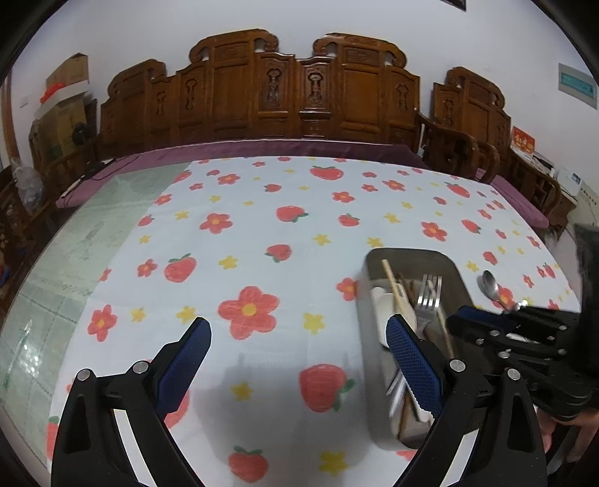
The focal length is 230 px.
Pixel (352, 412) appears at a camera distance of 171 millimeters.
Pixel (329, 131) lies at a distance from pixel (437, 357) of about 1237 millimeters.
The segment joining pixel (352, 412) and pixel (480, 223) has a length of 487 millimeters.
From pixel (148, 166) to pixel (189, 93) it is 508 millimeters.
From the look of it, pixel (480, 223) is 405 millimeters from the camera.
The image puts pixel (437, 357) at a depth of 73 millimeters.
